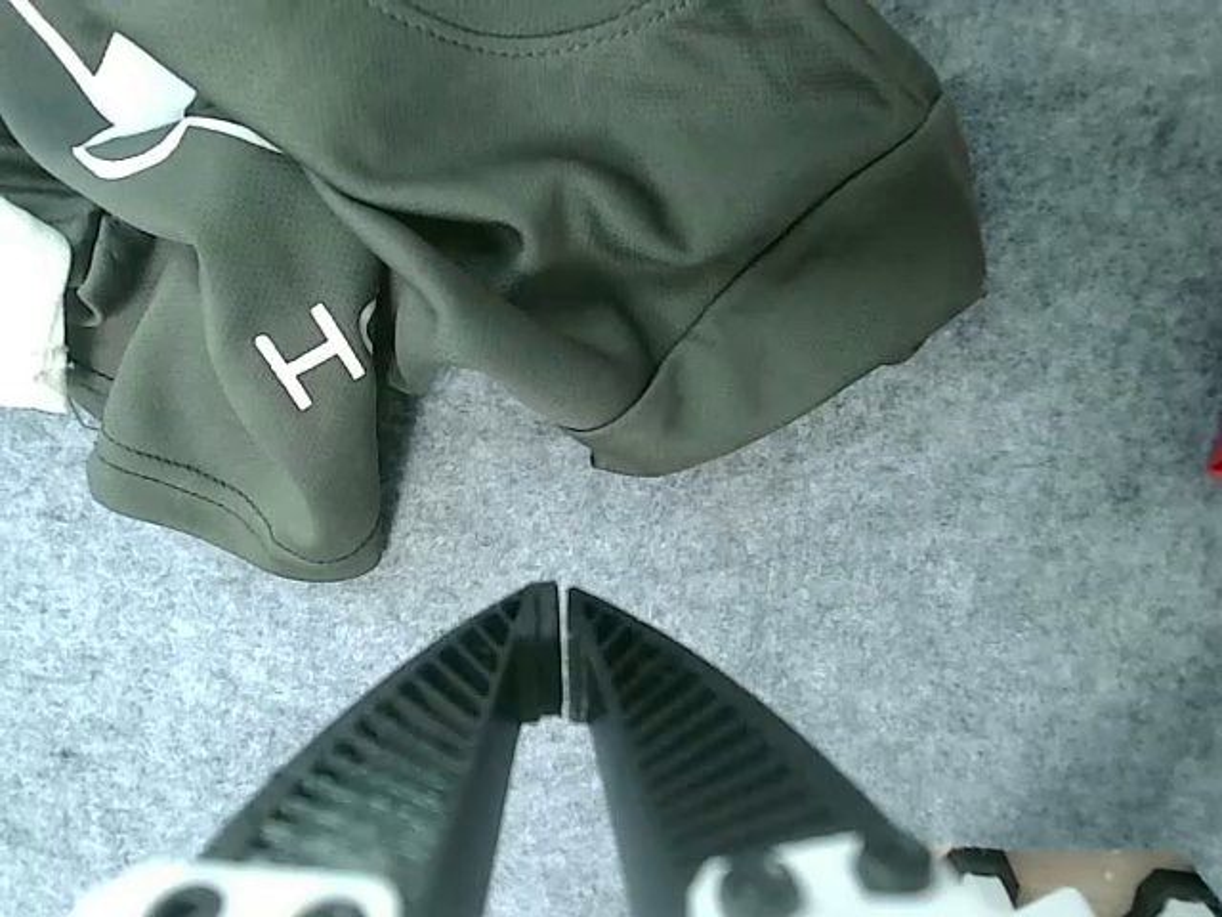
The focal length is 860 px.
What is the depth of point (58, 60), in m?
0.187
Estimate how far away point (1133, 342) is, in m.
0.212
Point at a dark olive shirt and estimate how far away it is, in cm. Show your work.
Position in the image: (575, 213)
Edge pixels: (69, 290), (980, 290)
Apparent size = 980 - 69 = 911 px
True size ≈ 21.2 cm
Depth = focal length × true size / apparent size = 860 × 21.2 / 911 = 20.0 cm
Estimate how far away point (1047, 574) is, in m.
0.227
